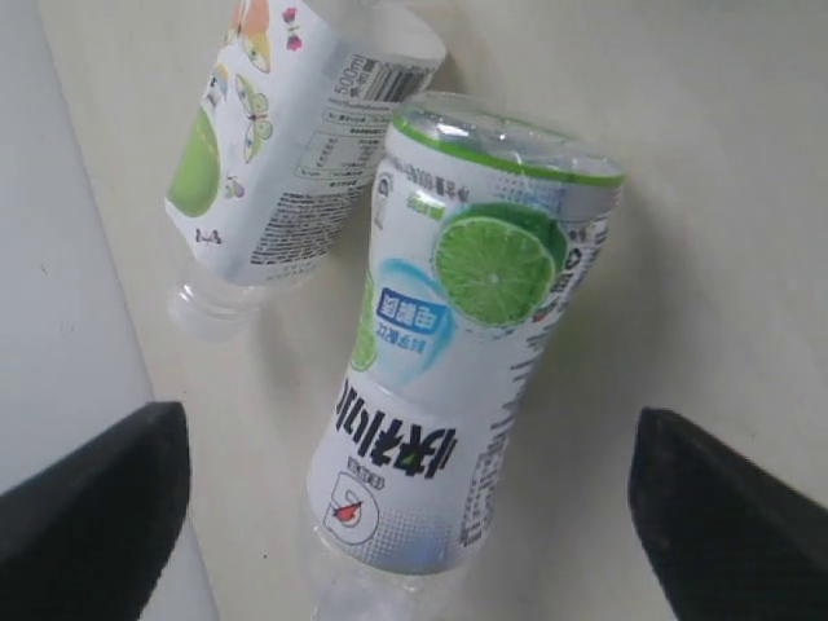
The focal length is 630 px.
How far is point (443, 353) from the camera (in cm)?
17.9
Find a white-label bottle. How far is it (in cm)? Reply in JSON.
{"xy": [286, 144], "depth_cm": 21.4}
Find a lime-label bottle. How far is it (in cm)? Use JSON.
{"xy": [453, 375], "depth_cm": 18.1}
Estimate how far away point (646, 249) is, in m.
0.20
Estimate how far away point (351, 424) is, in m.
0.20
